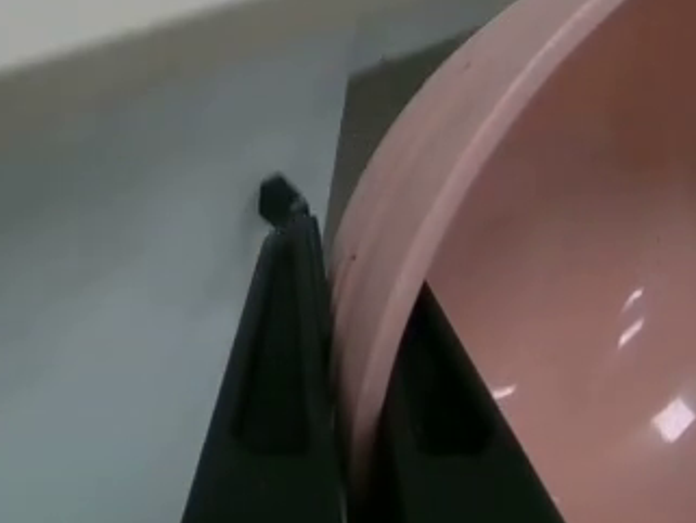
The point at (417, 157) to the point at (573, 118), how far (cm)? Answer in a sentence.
distance from the point at (417, 157) to the point at (573, 118) is roughly 5.6 centimetres
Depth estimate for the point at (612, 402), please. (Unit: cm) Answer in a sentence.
From the viewpoint of this photo, the point at (612, 402) is 16.8 centimetres away.
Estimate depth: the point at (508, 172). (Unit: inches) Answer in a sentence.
Along the camera's viewing axis, the point at (508, 172) is 5.6 inches out.
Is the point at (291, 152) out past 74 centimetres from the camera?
No
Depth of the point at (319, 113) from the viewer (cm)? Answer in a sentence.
The distance between the lens and the point at (319, 113) is 32.0 centimetres.
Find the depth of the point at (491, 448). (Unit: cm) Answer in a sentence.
The z-distance from the camera to the point at (491, 448) is 8.2 centimetres.
